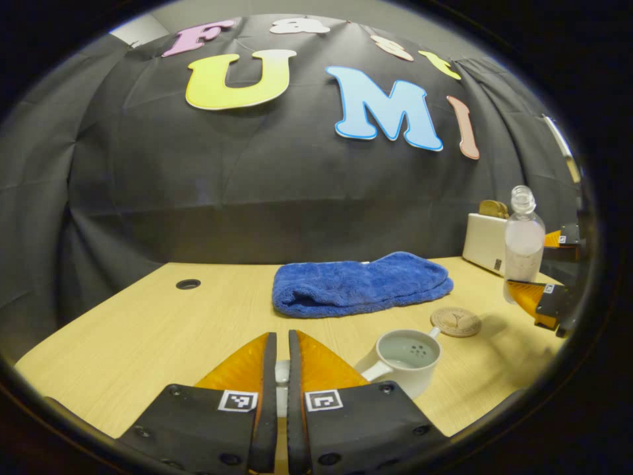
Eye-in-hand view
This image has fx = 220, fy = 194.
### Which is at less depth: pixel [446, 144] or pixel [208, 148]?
pixel [208, 148]

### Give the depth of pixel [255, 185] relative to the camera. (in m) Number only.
0.501

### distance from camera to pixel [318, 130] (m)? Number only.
0.494

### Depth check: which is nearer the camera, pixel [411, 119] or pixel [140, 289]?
pixel [140, 289]

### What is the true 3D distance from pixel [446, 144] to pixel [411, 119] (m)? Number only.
0.157

